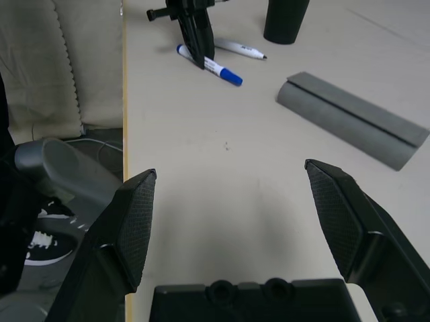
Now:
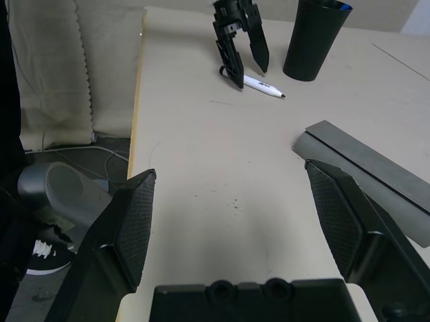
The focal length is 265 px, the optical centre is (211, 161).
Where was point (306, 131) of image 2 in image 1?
[288, 81]
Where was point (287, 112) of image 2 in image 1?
[270, 71]
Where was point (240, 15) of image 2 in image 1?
out of view
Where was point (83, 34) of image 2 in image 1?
[62, 24]
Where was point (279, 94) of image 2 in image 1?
[261, 55]
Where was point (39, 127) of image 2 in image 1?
[27, 123]
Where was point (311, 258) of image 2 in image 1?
[298, 186]
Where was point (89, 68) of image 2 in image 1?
[71, 58]
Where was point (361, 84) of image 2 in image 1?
[339, 45]
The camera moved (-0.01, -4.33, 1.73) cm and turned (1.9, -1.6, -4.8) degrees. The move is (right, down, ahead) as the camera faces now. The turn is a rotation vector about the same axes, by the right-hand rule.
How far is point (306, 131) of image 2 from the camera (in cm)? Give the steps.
Match in image 1: (288, 81)
Lens distortion: small
Corrected for the turn = (288, 81) rotated by (-1.9, 1.6, 4.8) degrees = (301, 97)
Shift in y = 97 - 131 = -34 px
Pixels from centre = 97 - 161 = -64 px
Depth = (focal length * move down - pixels from centre * move ahead) / shift = (265 * (-4.33) - (-64) * 1.73) / (-34) = (-1147.45 - (-110.72)) / (-34) = -1036.73 / (-34) = 30.5 cm
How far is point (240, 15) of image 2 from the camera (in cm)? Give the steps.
Match in image 1: out of view, so can't triangulate
Estimated depth ~ 36.5 cm
